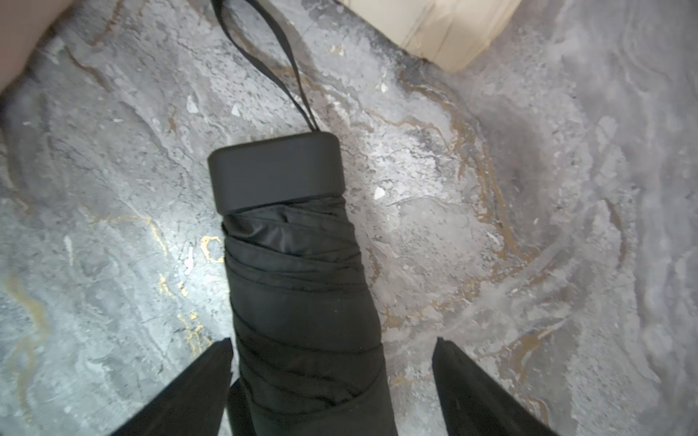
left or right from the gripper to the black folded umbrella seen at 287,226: left
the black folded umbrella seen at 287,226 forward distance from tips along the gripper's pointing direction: 1.9cm
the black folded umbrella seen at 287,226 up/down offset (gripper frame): up 4.3cm
